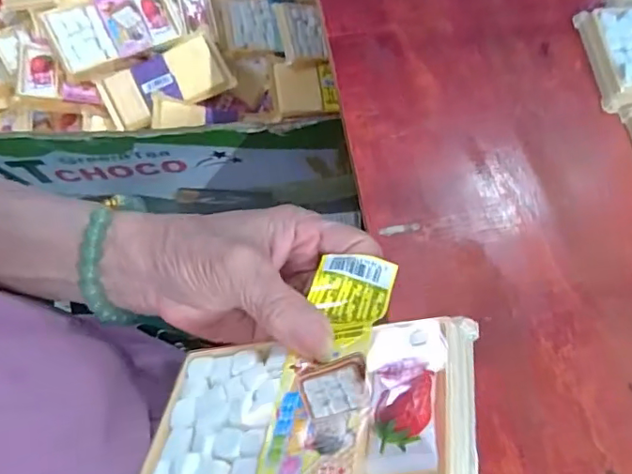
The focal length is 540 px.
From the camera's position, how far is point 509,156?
33.4cm

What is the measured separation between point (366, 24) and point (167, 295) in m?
0.23

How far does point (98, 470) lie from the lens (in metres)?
0.26

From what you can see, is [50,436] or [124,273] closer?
[50,436]

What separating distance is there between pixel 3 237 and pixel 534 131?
0.31 m

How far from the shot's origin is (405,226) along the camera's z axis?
321mm

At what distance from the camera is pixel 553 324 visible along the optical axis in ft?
0.97

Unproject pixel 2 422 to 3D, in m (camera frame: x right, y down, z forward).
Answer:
(-0.130, 0.078, 0.233)

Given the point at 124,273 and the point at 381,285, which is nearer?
the point at 381,285

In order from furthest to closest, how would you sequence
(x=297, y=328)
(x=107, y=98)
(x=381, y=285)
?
(x=107, y=98), (x=381, y=285), (x=297, y=328)

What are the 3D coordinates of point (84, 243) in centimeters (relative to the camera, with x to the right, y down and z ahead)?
(-11.2, 0.4, 27.4)

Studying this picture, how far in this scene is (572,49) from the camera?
1.218 ft

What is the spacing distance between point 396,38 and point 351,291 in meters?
0.21

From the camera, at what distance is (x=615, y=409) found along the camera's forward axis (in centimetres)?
27.6

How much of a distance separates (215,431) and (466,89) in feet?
0.85

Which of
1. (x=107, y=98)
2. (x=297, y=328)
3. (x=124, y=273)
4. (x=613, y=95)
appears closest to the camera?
(x=297, y=328)

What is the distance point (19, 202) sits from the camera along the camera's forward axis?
11.48 inches

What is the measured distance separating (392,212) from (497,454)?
0.482 ft

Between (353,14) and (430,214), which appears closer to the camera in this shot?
(430,214)

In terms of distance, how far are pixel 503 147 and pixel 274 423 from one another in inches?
8.93

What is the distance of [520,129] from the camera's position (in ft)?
1.12

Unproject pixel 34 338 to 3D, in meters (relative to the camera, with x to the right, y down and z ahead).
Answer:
(-0.134, 0.049, 0.269)

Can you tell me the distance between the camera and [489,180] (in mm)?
326
